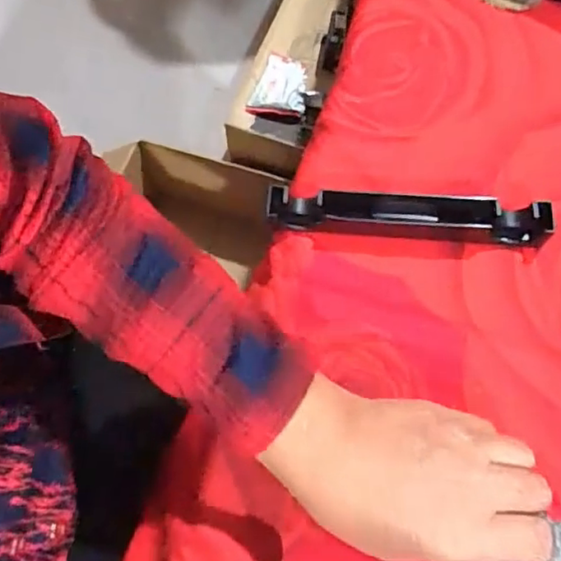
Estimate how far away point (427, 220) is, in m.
0.407
